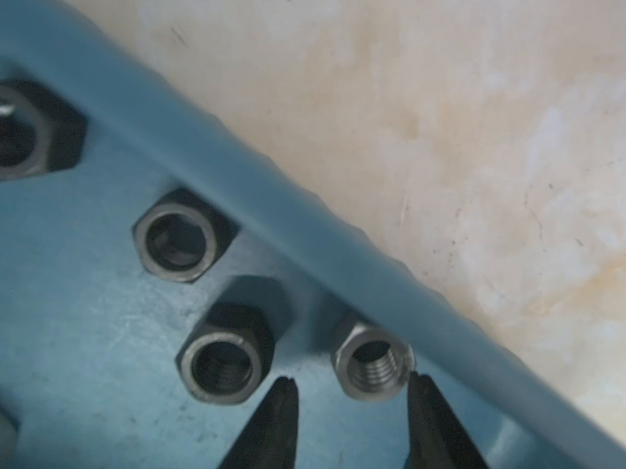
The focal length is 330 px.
(1) What's the distance from the claw tips to the silver metal nut @ (225, 356), in centimeters?
Solution: About 4.1 centimeters.
(2) Is it a move to the right to line the TCP up with the black nut @ (17, 130)? Answer yes or no.
Solution: No.
(3) in the cam frame, jaws up or down toward the black nut @ (17, 130)
Solution: Up.
(4) How far past the fingertips, in the pointing direction, is the black nut @ (17, 130), in centimeters?
Solution: About 1.8 centimeters.
